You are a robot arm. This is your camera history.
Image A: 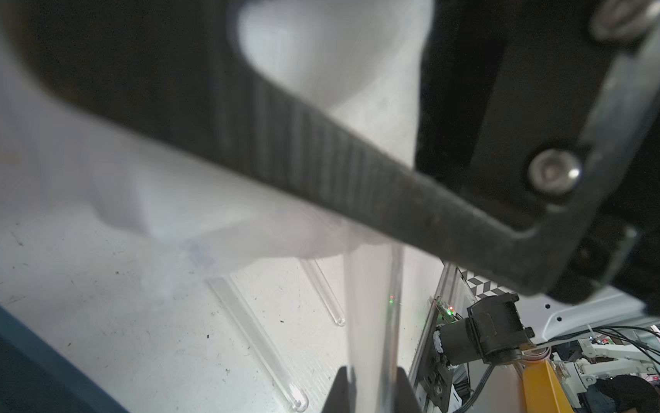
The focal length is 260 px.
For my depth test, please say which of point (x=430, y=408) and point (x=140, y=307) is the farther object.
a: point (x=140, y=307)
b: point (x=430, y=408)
b: point (x=430, y=408)
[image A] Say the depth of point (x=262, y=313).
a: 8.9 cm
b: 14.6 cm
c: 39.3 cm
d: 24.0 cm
d: 24.0 cm
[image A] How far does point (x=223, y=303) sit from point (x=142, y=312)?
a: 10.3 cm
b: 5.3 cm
b: 5.3 cm
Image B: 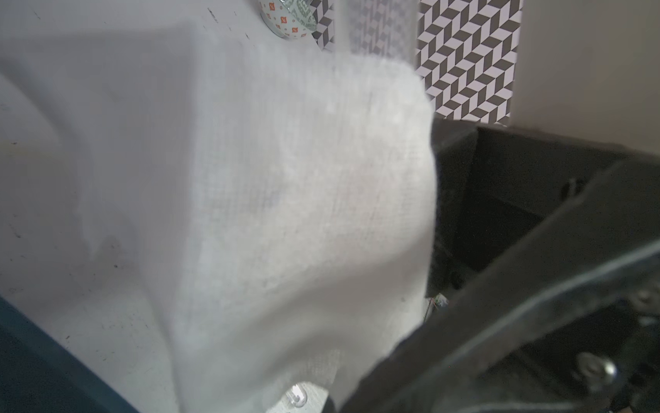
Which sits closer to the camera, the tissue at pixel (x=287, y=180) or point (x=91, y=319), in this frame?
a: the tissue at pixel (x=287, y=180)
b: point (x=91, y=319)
a: the tissue at pixel (x=287, y=180)
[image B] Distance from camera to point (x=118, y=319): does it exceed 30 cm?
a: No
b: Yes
a: No
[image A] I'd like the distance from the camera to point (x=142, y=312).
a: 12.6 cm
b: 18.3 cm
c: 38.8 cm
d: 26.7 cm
b: 18.3 cm
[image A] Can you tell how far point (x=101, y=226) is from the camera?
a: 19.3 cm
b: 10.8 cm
a: 19.3 cm
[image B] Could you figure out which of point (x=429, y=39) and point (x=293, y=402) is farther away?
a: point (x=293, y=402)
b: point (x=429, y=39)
b: point (x=429, y=39)
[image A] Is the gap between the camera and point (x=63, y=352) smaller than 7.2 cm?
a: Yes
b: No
b: No
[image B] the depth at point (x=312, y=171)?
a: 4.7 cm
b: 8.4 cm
a: 4.7 cm
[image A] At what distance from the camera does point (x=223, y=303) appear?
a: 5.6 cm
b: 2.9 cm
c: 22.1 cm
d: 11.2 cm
c: 22.1 cm
